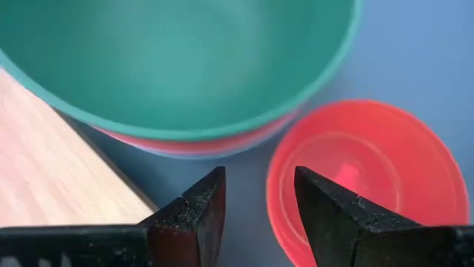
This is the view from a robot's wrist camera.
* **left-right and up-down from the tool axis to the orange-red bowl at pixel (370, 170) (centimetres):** 9 right, 3 down
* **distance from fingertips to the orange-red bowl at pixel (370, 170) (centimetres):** 11
